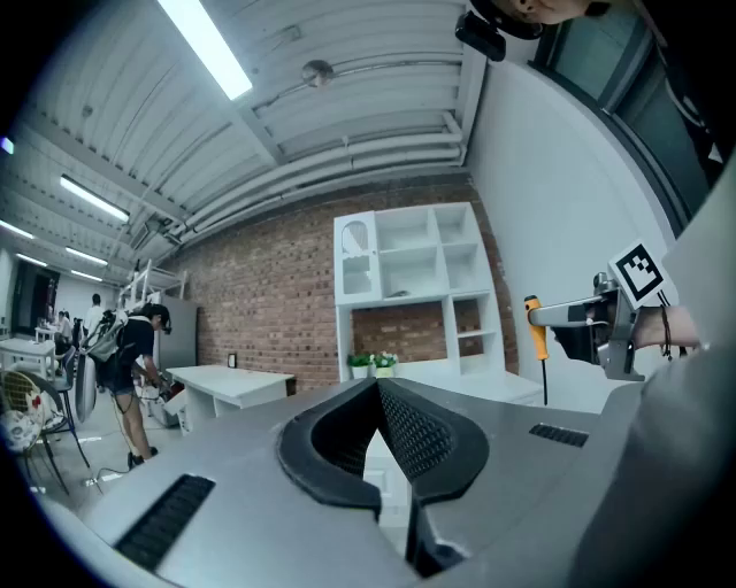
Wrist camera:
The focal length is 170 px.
Operator: Is point [521, 347] in excess of 6.6 ft from the lens?
Robot: No
Operator: Check: point [396, 134] nearer than 3 ft to camera?
Robot: No
Operator: Guess how far point [396, 142] is from the lens. In feet, please.
Robot: About 4 ft
Operator: Could you estimate how far point [324, 203] is from the camera in feet?
Robot: About 5 ft
